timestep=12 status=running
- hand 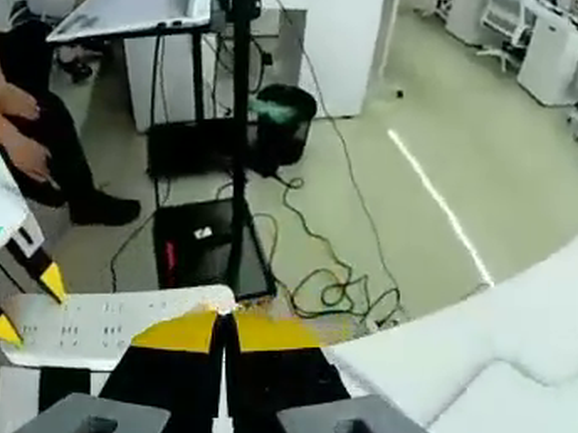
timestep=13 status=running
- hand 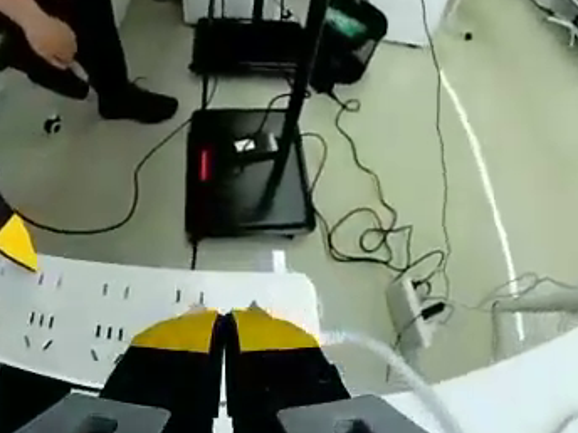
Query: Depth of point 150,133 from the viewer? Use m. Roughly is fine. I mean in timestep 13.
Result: Estimated at 1.1 meters.
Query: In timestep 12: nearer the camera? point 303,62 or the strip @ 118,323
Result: The strip @ 118,323 is nearer.
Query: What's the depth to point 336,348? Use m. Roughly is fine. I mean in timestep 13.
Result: Around 0.9 meters.
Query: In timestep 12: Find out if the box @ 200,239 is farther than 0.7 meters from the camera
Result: yes
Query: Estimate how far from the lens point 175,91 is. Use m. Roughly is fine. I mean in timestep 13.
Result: 1.2 meters or so.
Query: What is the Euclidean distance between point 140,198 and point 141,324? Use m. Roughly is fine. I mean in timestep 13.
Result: About 0.9 meters apart.
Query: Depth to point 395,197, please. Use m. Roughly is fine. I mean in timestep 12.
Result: The camera is 1.5 meters from point 395,197.
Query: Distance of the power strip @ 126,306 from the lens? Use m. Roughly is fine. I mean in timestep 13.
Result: It's 0.2 meters away.
